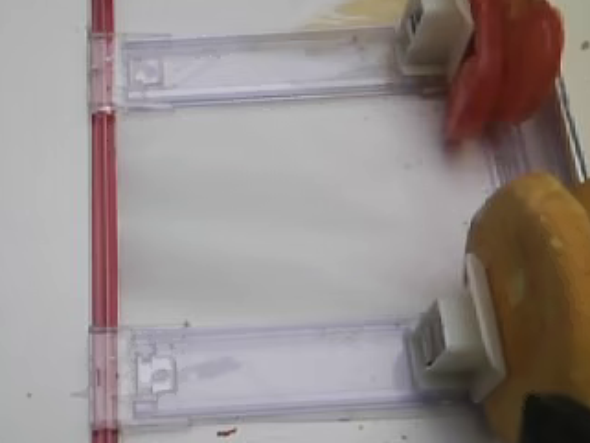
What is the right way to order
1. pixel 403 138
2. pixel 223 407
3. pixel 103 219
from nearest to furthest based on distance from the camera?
pixel 223 407, pixel 103 219, pixel 403 138

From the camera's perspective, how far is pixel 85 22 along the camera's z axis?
1.316 feet

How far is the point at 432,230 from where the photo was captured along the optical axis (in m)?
0.369

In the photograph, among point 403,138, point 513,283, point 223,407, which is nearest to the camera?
point 513,283

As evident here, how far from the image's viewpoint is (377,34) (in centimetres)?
40.9

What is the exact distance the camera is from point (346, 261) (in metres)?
0.360

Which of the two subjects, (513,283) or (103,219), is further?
(103,219)

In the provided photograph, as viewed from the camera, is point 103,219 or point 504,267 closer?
point 504,267

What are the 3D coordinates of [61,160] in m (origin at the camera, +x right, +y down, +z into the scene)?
(-0.098, -0.026, 0.370)

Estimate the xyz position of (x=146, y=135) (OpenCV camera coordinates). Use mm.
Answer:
(-63, -37, 378)

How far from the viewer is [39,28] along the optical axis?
1.306 ft

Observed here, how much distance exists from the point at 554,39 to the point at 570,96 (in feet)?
0.208

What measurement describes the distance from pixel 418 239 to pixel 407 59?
7.9 centimetres

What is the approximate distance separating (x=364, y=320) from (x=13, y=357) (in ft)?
0.445

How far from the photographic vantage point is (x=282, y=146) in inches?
14.99

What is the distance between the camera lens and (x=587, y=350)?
254 mm

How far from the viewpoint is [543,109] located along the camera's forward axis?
0.381 metres

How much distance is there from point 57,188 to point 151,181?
3.9cm

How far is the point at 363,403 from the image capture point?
0.337 m

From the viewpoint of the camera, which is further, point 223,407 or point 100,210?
point 100,210

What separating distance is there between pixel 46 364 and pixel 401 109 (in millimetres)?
182

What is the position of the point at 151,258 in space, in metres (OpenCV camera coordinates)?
(-0.057, 0.015, 0.355)

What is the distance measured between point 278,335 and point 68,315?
0.268 ft
